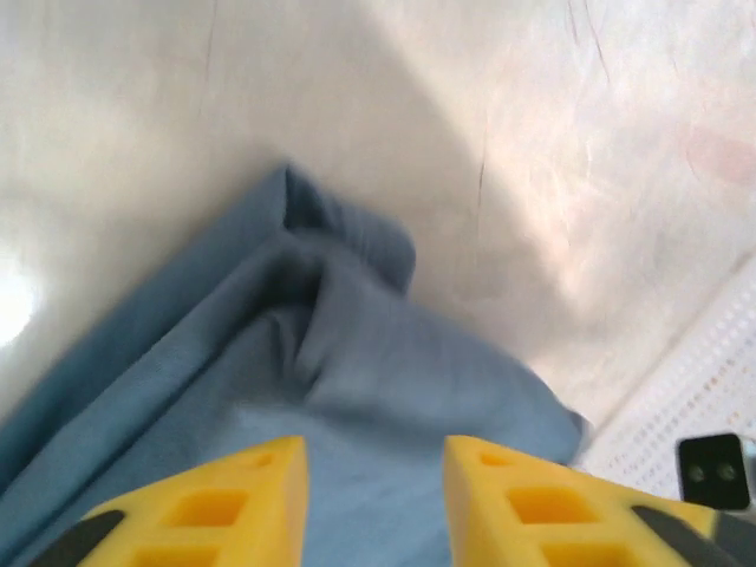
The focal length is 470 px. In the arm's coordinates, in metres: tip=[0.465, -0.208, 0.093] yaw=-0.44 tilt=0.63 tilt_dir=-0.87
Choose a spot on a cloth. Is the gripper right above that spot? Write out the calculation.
Cloth: at (279, 327)
Where the gripper would land: (256, 297)
Error right in the image ~ 0.002 m
Error up in the image ~ -0.009 m
Image right, in the arm's axes = (cos(yaw), sin(yaw)) = (cos(-0.44), sin(-0.44)) = (0.905, -0.426)
Image up, in the arm's axes = (-sin(yaw), cos(yaw)) = (0.426, 0.905)
Move = error right * image right + error up * image up = 0.002 * (0.905, -0.426) + (-0.009) * (0.426, 0.905) = (-0.002, -0.009) m
Target = tip + move = (0.465, -0.208) + (-0.002, -0.009) = (0.463, -0.217) m
Length of the move = sqrt((-0.002)**2 + (-0.009)**2) = 0.009 m
Lined up (within 0.02 m)? 0.009 < 0.02, so yes
